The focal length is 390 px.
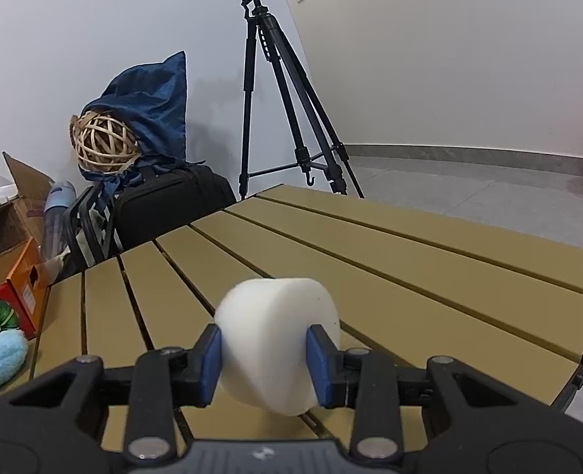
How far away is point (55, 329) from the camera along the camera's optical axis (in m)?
0.351

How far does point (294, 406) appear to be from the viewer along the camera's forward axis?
132 mm

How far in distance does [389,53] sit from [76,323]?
2.360m

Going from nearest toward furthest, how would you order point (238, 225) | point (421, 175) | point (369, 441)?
1. point (369, 441)
2. point (238, 225)
3. point (421, 175)

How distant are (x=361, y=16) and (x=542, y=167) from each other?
143.9 cm

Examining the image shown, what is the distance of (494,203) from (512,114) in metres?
0.608

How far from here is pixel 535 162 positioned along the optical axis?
67.38 inches

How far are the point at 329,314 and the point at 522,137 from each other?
2060mm

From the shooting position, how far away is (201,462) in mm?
51

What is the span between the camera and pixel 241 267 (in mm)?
375

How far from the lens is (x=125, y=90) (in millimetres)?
883

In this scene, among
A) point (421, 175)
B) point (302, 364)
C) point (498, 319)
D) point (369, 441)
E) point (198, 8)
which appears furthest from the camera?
point (421, 175)

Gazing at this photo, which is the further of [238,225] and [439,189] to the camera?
[439,189]

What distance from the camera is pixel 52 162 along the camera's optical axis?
0.942 meters

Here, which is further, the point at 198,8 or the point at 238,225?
the point at 198,8

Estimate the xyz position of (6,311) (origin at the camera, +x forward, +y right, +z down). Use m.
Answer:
(0.319, -0.296, 0.078)

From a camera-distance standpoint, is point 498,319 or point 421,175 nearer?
point 498,319

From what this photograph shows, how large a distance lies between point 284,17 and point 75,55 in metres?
0.711

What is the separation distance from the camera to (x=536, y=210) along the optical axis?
1349mm

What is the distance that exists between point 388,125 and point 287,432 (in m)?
2.585

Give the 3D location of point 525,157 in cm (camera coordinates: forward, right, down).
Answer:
(175.7, 125.0, -41.8)

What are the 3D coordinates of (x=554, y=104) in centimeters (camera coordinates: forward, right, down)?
(148.3, 128.4, -63.8)

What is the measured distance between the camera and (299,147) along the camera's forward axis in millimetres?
1022
